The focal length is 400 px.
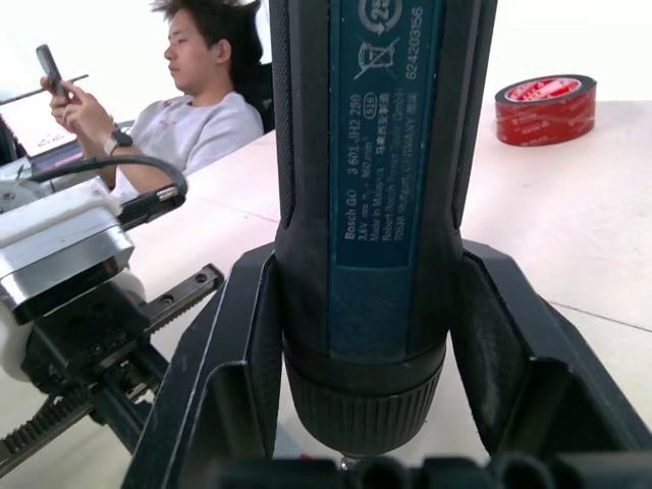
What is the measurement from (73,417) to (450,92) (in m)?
0.172

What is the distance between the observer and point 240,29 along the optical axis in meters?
0.921

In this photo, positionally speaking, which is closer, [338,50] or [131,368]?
[338,50]

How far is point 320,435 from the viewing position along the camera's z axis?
94 mm

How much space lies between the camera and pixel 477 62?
0.202 ft

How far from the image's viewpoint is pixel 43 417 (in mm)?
150

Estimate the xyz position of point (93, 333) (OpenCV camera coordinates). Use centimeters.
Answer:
(-8.8, 3.5, 15.0)

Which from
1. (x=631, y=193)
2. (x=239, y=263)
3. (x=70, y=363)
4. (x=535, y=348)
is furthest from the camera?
(x=631, y=193)

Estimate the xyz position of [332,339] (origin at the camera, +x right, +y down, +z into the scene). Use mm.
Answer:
(1, 19, 78)

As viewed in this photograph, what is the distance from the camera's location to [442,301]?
0.077 meters

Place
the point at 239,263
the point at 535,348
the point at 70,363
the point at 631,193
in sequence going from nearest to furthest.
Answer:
the point at 535,348, the point at 239,263, the point at 70,363, the point at 631,193

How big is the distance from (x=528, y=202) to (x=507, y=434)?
0.307 m

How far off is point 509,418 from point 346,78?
58 mm

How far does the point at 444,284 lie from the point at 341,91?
0.040 meters

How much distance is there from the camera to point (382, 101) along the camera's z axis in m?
0.060

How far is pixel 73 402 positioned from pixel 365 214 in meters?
0.149

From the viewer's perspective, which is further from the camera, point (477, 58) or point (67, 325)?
point (67, 325)

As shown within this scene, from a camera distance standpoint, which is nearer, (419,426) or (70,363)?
(419,426)

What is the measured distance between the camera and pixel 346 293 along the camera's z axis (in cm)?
7.3

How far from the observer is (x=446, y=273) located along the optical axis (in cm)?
7.5

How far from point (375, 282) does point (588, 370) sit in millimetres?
34

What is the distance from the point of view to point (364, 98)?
2.37 inches

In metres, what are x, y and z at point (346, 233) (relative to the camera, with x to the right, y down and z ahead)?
(0.004, -0.001, 0.068)
